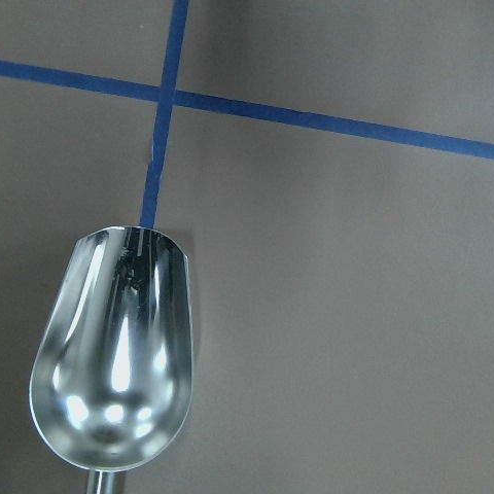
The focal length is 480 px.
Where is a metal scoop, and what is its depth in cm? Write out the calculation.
Pixel: (110, 381)
Edges: (35, 360), (191, 360)
Span in the image = 191 - 35 = 156 px
Real span ≈ 9.6 cm
Depth = focal length · real span / span in the image = 480 · 9.6 / 156 = 29.5 cm
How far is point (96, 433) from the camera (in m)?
0.29
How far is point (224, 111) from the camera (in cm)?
31.9
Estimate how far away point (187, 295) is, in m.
0.32
